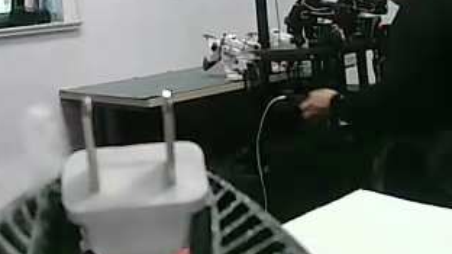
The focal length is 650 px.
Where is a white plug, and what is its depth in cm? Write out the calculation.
Pixel: (134, 198)
Edges: (61, 181), (190, 218)
Apparent size = sqrt((190 - 61)^2 + (218 - 181)^2) = 134 px
Real size: about 2.3 cm
Depth = focal length * real size / apparent size = 650 * 2.3 / 134 = 11.2 cm
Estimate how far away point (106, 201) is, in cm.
11.1
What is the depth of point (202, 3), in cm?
300.4
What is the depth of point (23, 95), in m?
2.57
